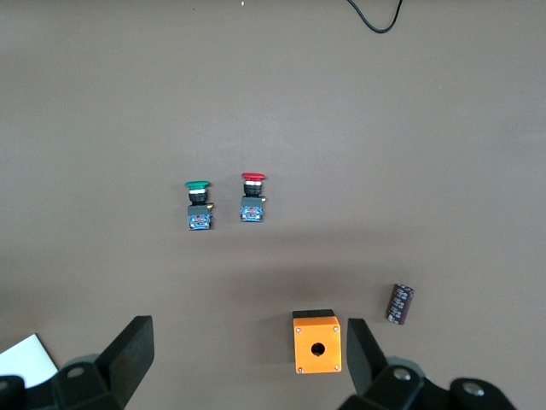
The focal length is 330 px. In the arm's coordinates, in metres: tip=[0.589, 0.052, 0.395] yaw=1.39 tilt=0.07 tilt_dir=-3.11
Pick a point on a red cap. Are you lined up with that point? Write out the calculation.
Red cap: at (249, 175)
Going straight down, the gripper lands at: (270, 230)
Gap right in the image: about -0.031 m
Gap up in the image: about 0.093 m
Image right, in the arm's axes = (cos(yaw), sin(yaw)) = (cos(1.39), sin(1.39)) = (0.180, 0.984)
Image up, in the arm's axes = (-sin(yaw), cos(yaw)) = (-0.984, 0.180)
Move = gap right * image right + gap up * image up = -0.031 * (0.180, 0.984) + 0.093 * (-0.984, 0.180) = (-0.097, -0.014) m
New position = tip + move = (0.589, 0.052) + (-0.097, -0.014) = (0.492, 0.038) m
Length of the move = sqrt((-0.097)^2 + (-0.014)^2) = 0.098 m
Lined up (within 0.02 m)? 0.098 >= 0.02, so no
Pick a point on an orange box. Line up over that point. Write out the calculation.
Orange box: at (317, 329)
Going straight down, the gripper lands at: (270, 230)
Gap right in the image: about 0.074 m
Gap up in the image: about -0.150 m
Image right, in the arm's axes = (cos(yaw), sin(yaw)) = (cos(1.39), sin(1.39)) = (0.180, 0.984)
Image up, in the arm's axes = (-sin(yaw), cos(yaw)) = (-0.984, 0.180)
Move = gap right * image right + gap up * image up = 0.074 * (0.180, 0.984) + (-0.150) * (-0.984, 0.180) = (0.161, 0.046) m
New position = tip + move = (0.589, 0.052) + (0.161, 0.046) = (0.750, 0.098) m
Length of the move = sqrt(0.161^2 + 0.046^2) = 0.167 m
Lined up before the move (within 0.02 m)? 0.167 >= 0.02, so no
